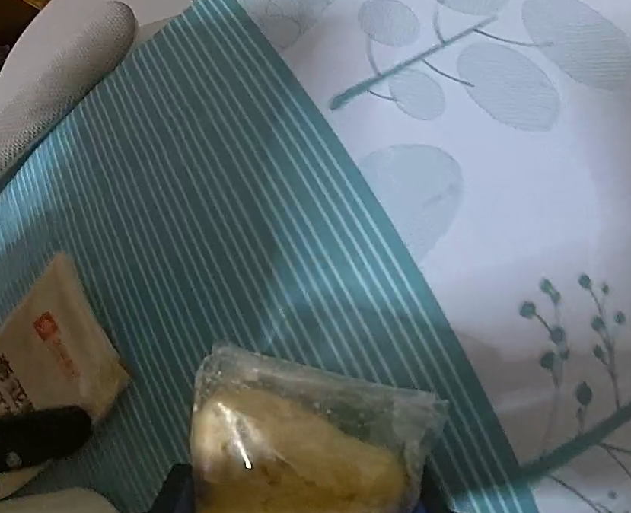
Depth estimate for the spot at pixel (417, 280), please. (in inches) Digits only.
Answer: 5.1
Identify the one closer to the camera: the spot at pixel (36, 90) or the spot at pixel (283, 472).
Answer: spot at pixel (283, 472)
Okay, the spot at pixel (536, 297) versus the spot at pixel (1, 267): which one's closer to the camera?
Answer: spot at pixel (536, 297)
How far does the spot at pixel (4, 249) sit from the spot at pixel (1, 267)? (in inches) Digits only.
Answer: 0.4
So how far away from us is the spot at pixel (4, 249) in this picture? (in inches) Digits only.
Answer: 7.6
